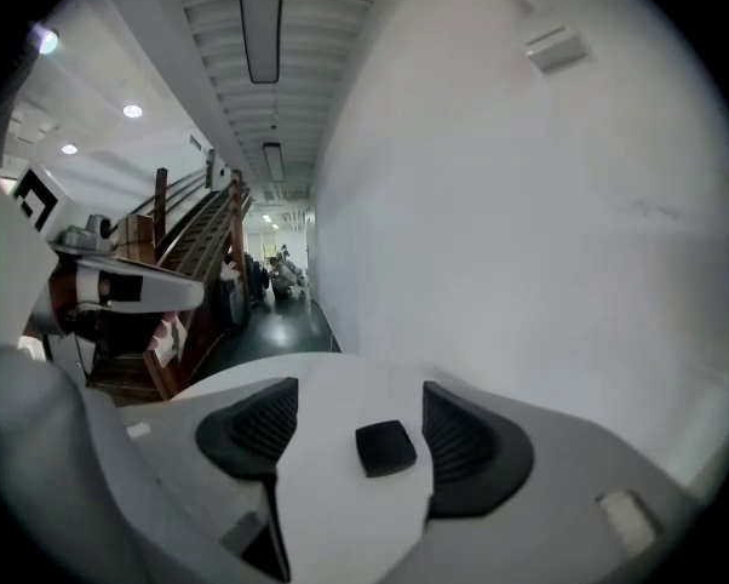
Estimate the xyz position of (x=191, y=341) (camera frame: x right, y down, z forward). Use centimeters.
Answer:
(-143.1, 41.3, 114.0)

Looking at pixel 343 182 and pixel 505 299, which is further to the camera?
pixel 343 182

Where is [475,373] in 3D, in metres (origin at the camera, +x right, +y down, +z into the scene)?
(0.226, 0.166, 0.323)

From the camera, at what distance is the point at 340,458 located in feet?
0.60

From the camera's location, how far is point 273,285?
3425 mm

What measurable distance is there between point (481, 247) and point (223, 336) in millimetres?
2486

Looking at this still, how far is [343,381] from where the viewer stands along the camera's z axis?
13.10 inches

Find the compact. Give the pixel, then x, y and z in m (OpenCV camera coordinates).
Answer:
(386, 447), at (0.028, 0.184, 0.177)

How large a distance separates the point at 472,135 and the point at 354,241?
80.8cm

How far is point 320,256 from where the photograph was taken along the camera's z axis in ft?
7.68

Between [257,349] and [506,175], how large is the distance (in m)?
2.17

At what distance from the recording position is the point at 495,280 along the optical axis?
0.28 m

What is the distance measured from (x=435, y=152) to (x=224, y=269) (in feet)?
7.89

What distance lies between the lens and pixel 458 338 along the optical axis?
1.213 feet

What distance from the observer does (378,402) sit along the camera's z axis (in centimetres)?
27.8

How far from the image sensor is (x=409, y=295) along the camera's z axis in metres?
0.54

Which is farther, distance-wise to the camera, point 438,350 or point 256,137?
point 256,137

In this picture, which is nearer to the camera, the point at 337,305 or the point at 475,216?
the point at 475,216
